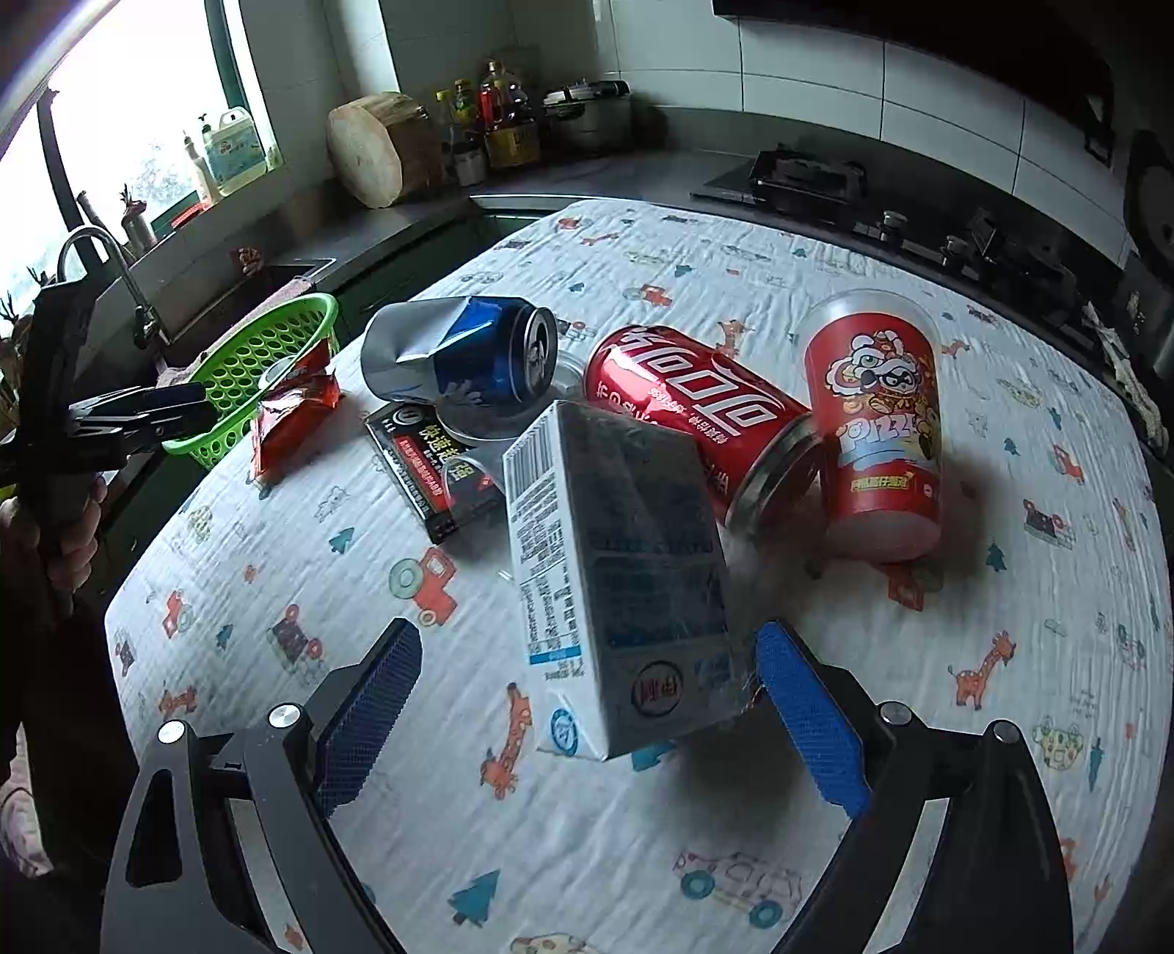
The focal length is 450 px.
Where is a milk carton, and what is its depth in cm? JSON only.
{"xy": [633, 660], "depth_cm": 11.5}
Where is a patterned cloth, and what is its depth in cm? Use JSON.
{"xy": [478, 839], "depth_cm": 14.0}
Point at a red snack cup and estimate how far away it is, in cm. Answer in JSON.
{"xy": [870, 343], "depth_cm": 17.3}
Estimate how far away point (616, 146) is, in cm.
83.8
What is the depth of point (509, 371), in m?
0.23
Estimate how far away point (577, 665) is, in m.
0.12
